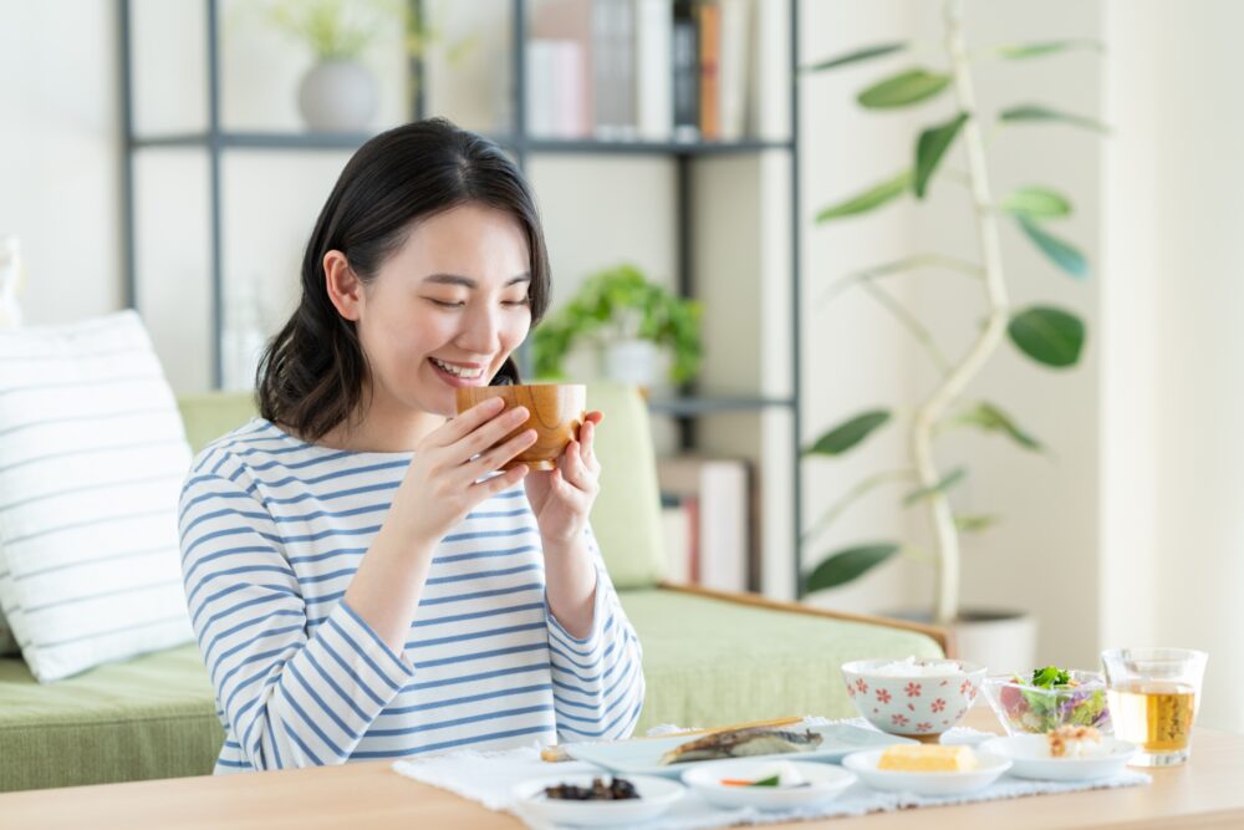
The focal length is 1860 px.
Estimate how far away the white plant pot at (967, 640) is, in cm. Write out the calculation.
Edge pixels: (888, 616), (1032, 616)
True span ≈ 28.8 cm
Span in the image = 1032 - 888 = 144 px
Distance from the camera = focal length · true span / span in the image = 1860 · 28.8 / 144 = 372.0 cm
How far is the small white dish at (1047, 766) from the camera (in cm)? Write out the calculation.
Edge pixels: (984, 746), (1135, 752)
True span ≈ 10.6 cm
Span in the image = √((1135 - 984)² + (752 - 746)²) = 151 px
Distance from the camera = focal length · true span / span in the image = 1860 · 10.6 / 151 = 130.6 cm
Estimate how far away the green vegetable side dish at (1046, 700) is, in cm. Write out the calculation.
Edge pixels: (987, 699), (1106, 694)
True span ≈ 9.2 cm
Span in the image = √((1106 - 987)² + (699 - 694)²) = 119 px
Distance from the camera = focal length · true span / span in the image = 1860 · 9.2 / 119 = 143.8 cm
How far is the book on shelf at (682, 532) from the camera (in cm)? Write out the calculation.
Edge pixels: (678, 493), (680, 583)
True span ≈ 18.6 cm
Span in the image = √((680 - 678)² + (583 - 493)²) = 90 px
Distance from the camera = focal length · true span / span in the image = 1860 · 18.6 / 90 = 384.4 cm
